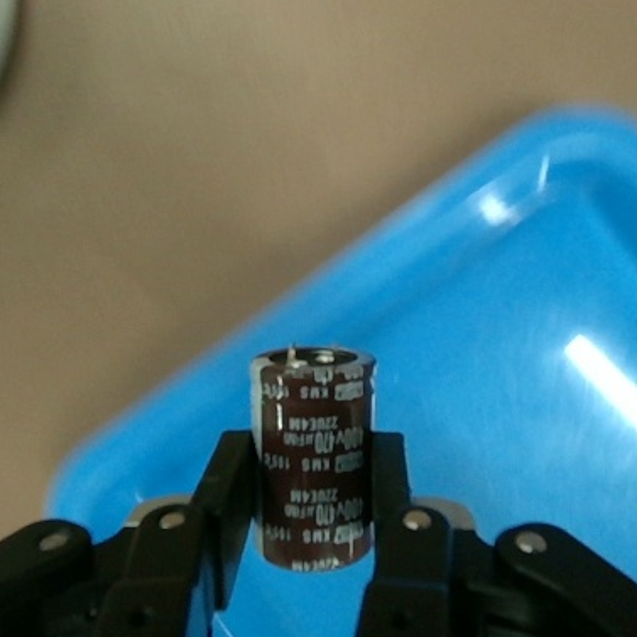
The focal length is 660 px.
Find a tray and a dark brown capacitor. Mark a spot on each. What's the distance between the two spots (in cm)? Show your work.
Tray: pixel (615, 340), depth ≈ 24.3 cm
Dark brown capacitor: pixel (310, 455), depth ≈ 14.1 cm
Gap in the image plane ≈ 10.8 cm
Depth gap = 24.3 − 14.1 = 10.2 cm
Distance = √(gap in the image plane² + depth gap²) = √(10.8² + 10.2²) = 14.9 cm
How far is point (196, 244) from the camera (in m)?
0.261
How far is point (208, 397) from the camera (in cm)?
23.1
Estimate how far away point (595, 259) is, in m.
0.244
